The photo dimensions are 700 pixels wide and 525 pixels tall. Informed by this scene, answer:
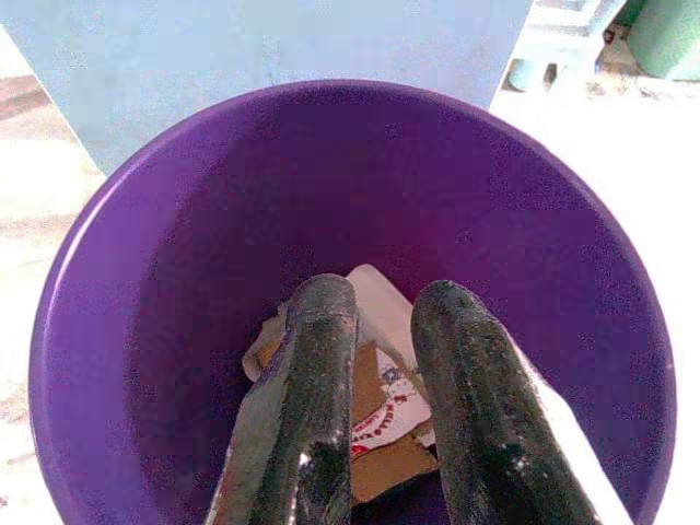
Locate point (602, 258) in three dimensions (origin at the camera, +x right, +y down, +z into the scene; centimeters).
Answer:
(13.6, -0.1, 24.1)

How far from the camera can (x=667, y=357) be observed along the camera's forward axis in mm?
198

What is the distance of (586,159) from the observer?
1075mm

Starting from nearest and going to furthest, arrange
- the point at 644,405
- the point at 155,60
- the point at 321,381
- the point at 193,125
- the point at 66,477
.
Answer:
the point at 321,381, the point at 66,477, the point at 644,405, the point at 193,125, the point at 155,60

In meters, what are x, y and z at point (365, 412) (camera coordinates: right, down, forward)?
(0.011, 0.129, 0.375)

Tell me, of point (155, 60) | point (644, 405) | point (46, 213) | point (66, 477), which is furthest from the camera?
point (46, 213)

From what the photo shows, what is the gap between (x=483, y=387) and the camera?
6.4cm

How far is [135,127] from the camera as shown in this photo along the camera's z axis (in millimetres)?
371

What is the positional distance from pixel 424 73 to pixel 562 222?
19.0 centimetres

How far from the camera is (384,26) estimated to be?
339 mm

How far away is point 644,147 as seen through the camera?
110.9cm

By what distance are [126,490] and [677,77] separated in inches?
64.41

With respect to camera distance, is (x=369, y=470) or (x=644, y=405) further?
(x=369, y=470)

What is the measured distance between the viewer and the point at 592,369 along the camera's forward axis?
0.234m

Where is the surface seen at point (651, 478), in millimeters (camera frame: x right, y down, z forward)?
(115, 84, 170)

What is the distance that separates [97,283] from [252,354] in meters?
0.215

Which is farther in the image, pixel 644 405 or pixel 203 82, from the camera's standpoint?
pixel 203 82

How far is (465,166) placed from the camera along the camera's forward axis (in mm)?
296

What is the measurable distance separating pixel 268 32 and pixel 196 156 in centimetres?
13.1

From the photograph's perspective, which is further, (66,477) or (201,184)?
(201,184)

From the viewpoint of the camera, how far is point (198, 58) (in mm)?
335

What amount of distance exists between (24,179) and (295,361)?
44.27 inches

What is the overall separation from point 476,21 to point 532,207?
0.173m
